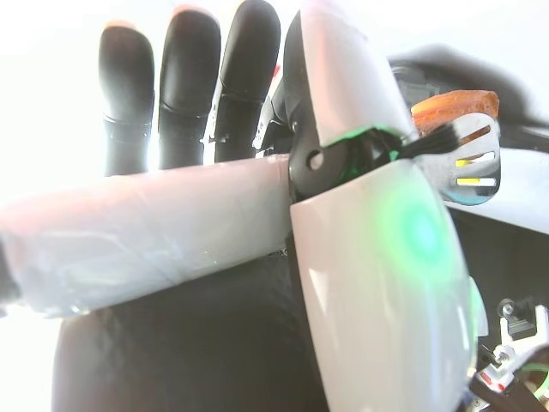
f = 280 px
Work out which of the spot at pixel column 407, row 67 and the spot at pixel column 455, row 39 is closer to the camera. Answer in JSON.
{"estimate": "spot at pixel column 455, row 39"}
How far into the scene is the spot at pixel column 437, row 54, counting from the camera, in metres? Answer in JSON.
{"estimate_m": 0.179}
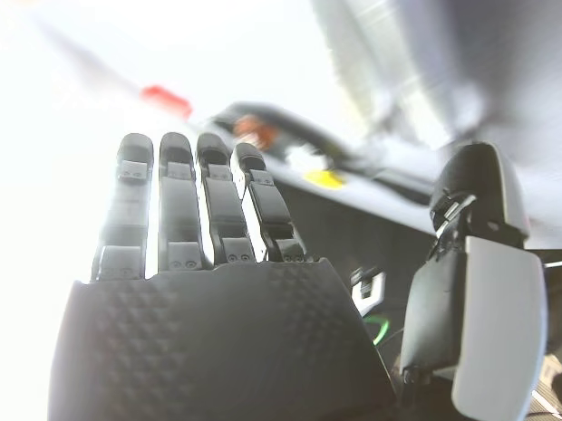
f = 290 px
Work out which of the spot at pixel column 135, row 6 and the spot at pixel column 515, row 40 is closer to the camera. Answer in JSON.
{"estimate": "spot at pixel column 515, row 40"}
How far into the scene is the spot at pixel column 514, row 66, counting from the camera, in metres? Answer in JSON.
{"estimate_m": 0.121}
